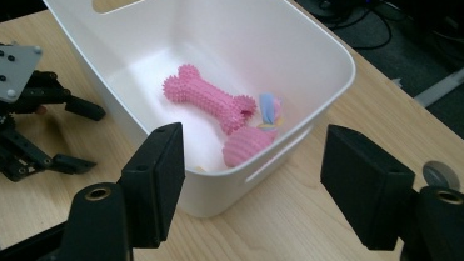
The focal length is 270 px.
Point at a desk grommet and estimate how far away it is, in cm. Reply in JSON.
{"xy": [435, 172], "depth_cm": 36.8}
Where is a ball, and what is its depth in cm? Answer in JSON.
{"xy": [245, 146], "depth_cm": 27.9}
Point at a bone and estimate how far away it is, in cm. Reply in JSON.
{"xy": [210, 100], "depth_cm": 33.0}
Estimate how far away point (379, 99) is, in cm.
41.0
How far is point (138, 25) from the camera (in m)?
0.352
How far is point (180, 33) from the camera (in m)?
0.397
